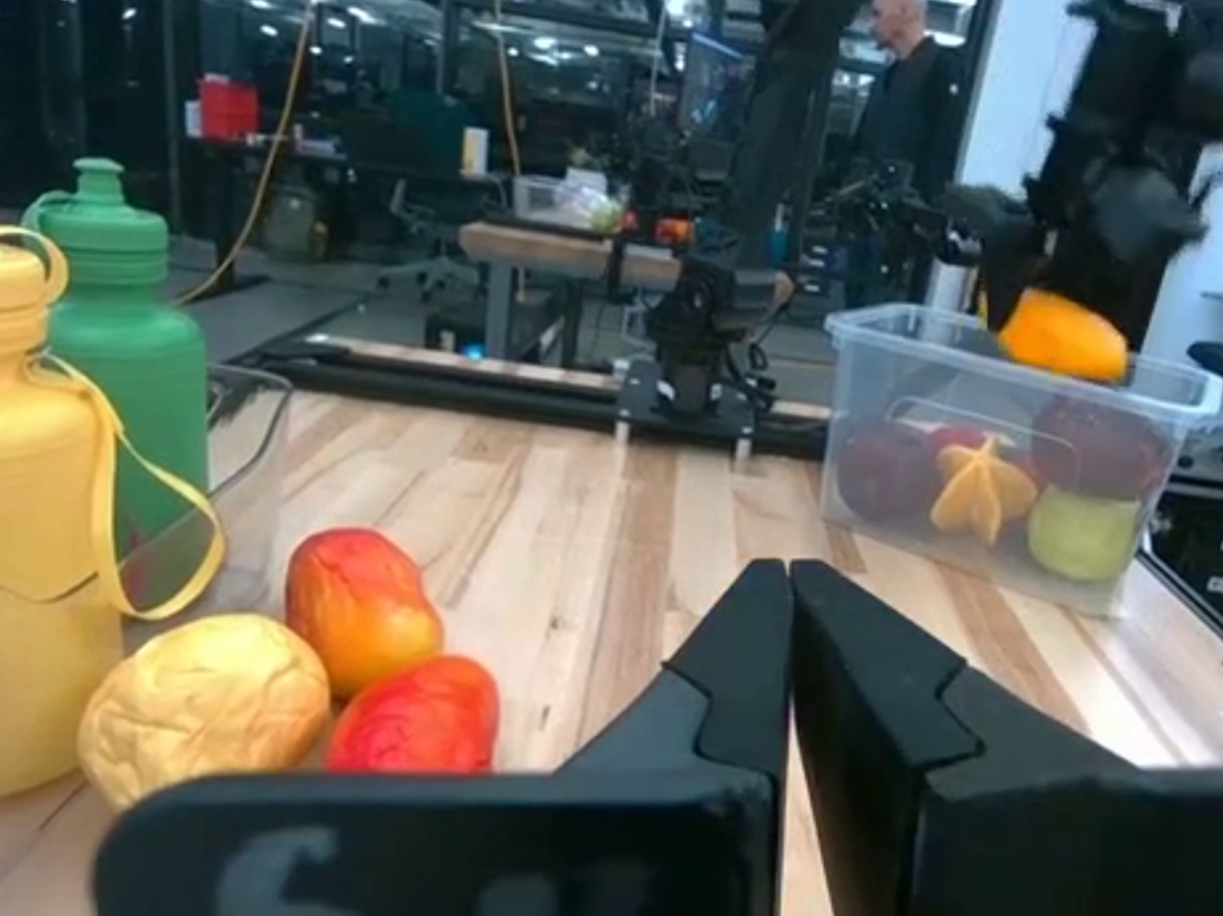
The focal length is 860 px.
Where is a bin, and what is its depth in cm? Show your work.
Position in the image: (996, 461)
Edge pixels: (831, 420), (1159, 494)
Apparent size = sqrt((1159 - 831)^2 + (494 - 420)^2) = 336 px
True size ≈ 21.7 cm
Depth = focal length * true size / apparent size = 860 * 21.7 / 336 = 55.5 cm
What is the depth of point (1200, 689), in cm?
49.4
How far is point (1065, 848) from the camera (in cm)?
4.1
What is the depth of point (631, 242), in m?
1.94
